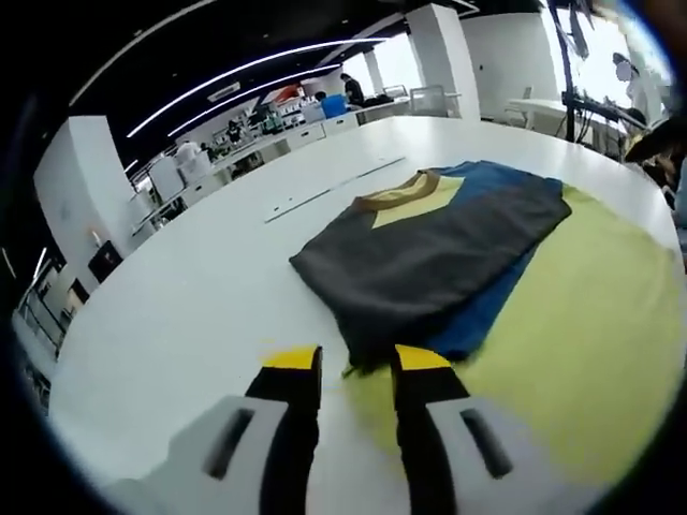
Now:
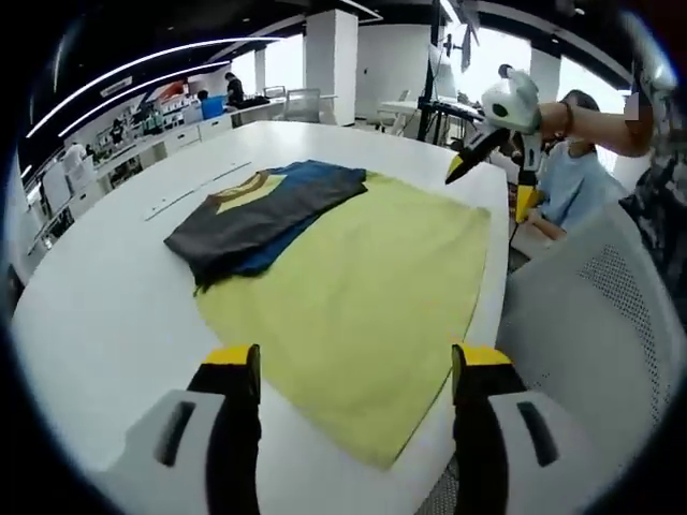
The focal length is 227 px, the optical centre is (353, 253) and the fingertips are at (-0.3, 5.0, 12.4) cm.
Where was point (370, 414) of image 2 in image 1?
out of view
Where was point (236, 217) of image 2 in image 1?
[409, 238]
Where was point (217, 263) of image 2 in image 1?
[401, 333]
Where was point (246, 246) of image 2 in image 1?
[444, 301]
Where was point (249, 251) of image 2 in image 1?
[451, 310]
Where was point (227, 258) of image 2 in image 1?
[418, 324]
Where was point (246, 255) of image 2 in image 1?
[447, 318]
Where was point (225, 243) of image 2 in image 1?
[402, 287]
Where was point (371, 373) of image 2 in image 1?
out of view
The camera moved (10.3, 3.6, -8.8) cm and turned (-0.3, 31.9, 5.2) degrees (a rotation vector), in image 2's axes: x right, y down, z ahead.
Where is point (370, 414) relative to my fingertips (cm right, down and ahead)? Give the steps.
In image 1: out of view, so can't triangulate
Depth ≈ 13.2 cm
Right of the camera ≈ 1.2 cm
Down from the camera ≈ 11.6 cm
Offset = (right, down, depth) - fingertips = (1.2, 11.6, 13.2) - (-0.3, 5.0, 12.4) = (1.5, 6.6, 0.8) cm
Between the fingers? no
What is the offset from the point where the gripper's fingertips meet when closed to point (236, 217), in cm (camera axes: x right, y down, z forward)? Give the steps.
In image 1: (409, 238)
Lens distortion: too large to triangulate
Depth ≈ 29.9 cm
Right of the camera ≈ -17.2 cm
Down from the camera ≈ -5.3 cm
Offset = (right, down, depth) - fingertips = (-17.2, -5.3, 29.9) - (-0.3, 5.0, 12.4) = (-16.9, -10.3, 17.5) cm
Between the fingers? no
